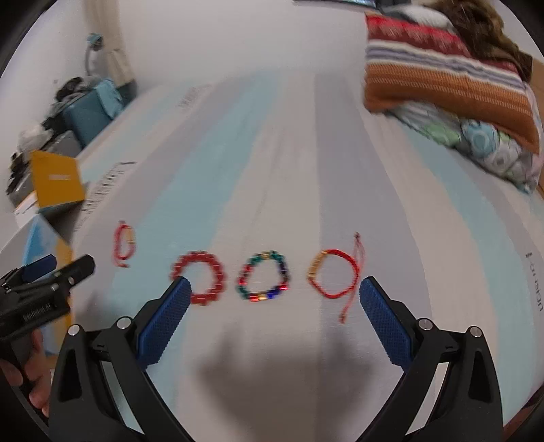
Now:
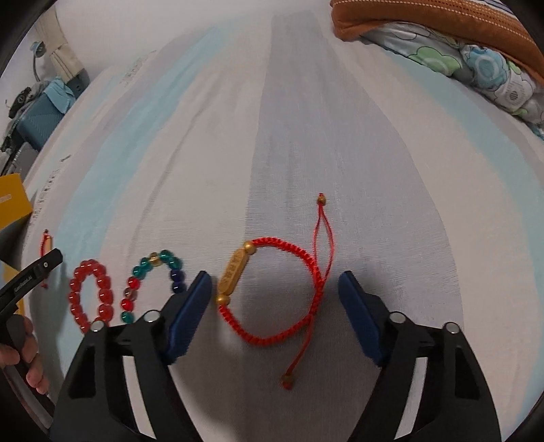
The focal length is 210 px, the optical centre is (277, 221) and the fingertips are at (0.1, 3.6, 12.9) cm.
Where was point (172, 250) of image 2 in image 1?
[277, 250]
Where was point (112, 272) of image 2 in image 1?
[225, 260]
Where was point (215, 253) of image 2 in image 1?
[303, 254]
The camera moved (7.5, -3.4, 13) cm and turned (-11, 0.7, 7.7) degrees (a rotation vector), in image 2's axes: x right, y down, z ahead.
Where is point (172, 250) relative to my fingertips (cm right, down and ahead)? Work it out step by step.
Same point in image 1: (277, 250)
Lens distortion: too large to triangulate
Depth: about 14.0 cm
Right of the camera: about -7.7 cm
Down from the camera: about 2.1 cm
From the fingertips = (right, down, depth) - fingertips = (-7.7, 2.1, 14.0) - (0.1, 3.6, 12.9) = (-7.8, -1.5, 1.1) cm
Would the fingertips close on that exact spot? no
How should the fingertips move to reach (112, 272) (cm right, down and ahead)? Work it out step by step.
Same point in image 1: (225, 260)
Lens distortion: too large to triangulate
Depth: about 13.6 cm
Right of the camera: about -14.4 cm
Down from the camera: about 4.4 cm
From the fingertips = (right, down, depth) - fingertips = (-14.4, 4.4, 13.6) - (0.1, 3.6, 12.9) = (-14.5, 0.8, 0.7) cm
Would the fingertips close on that exact spot? no
